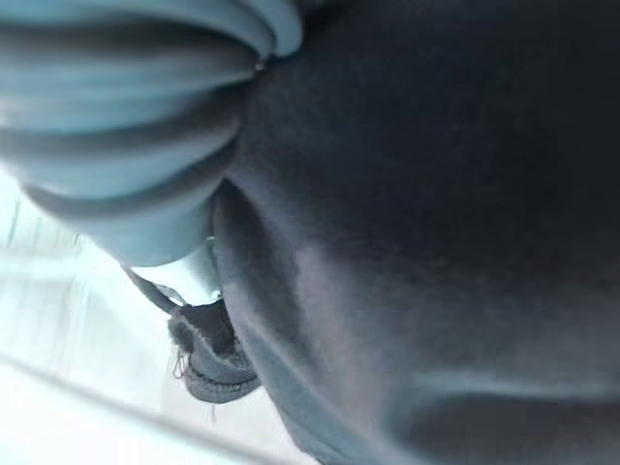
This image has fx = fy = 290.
depth to pixel (457, 175): 6.3cm
camera-to-pixel (497, 442) distance: 6.4cm
dist pixel (497, 442) to pixel (391, 347): 2.9cm
camera range to pixel (370, 168): 7.1cm
pixel (449, 360) / pixel (387, 352) distance: 1.4cm
